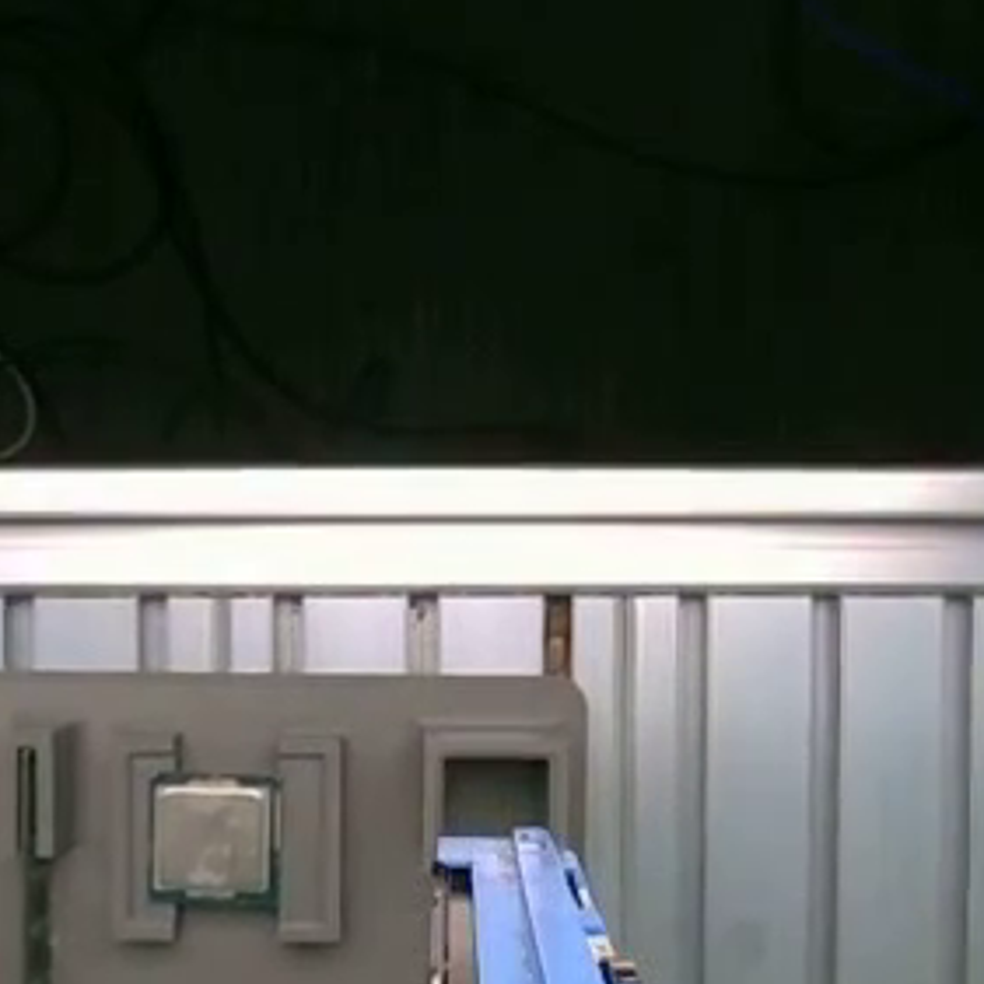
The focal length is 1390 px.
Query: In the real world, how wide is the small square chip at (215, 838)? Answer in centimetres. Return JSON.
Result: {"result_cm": 3}
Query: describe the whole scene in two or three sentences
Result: The lower left has a grey fixture with a square processor chip held between two raised brackets, and a square recess to its right partly covered by a blue mechanical part coming in from the bottom. The fixture sits on a silver grooved metal surface that ends in a bright, overexposed rail across the middle. Above the rail it's very dark, with a few loose cables just visible.
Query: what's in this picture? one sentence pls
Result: A square processor chip sits in a grey fixture on a slotted metal surface, with a blue gripper-like part reaching in from the bottom edge and a dark area with cables at the top.
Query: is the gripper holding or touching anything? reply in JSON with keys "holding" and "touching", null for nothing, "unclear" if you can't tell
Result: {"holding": null, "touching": "unclear"}
